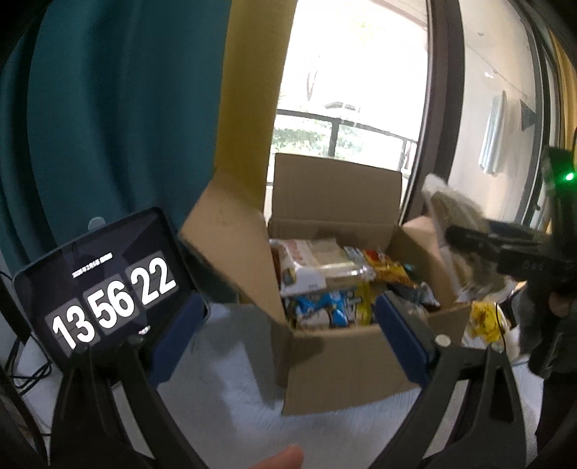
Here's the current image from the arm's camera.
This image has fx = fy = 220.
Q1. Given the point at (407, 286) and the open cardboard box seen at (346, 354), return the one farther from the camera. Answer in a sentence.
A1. Looking at the point at (407, 286) and the open cardboard box seen at (346, 354), the one further back is the point at (407, 286).

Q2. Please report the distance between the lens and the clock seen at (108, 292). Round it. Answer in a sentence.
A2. From where the picture was taken, the clock seen at (108, 292) is about 0.19m away.

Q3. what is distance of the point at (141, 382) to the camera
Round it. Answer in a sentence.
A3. The estimated depth of the point at (141, 382) from the camera is 0.05m.

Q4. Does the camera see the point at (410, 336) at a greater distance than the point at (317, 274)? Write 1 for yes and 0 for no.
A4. 0

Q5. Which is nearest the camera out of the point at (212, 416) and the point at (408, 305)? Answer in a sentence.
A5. For the point at (212, 416) versus the point at (408, 305), closer to the camera is the point at (212, 416).

